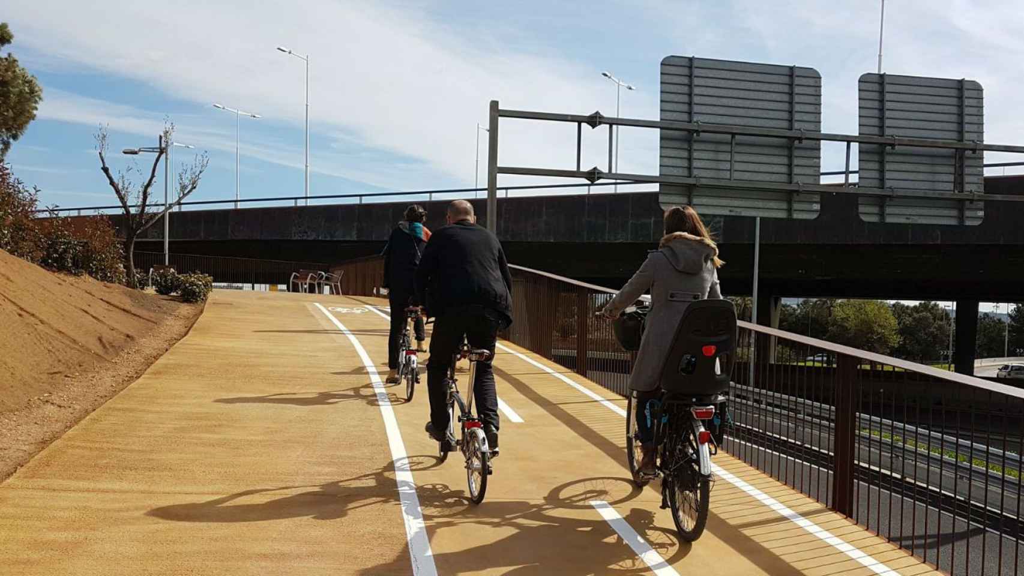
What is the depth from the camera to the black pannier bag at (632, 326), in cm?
623.0
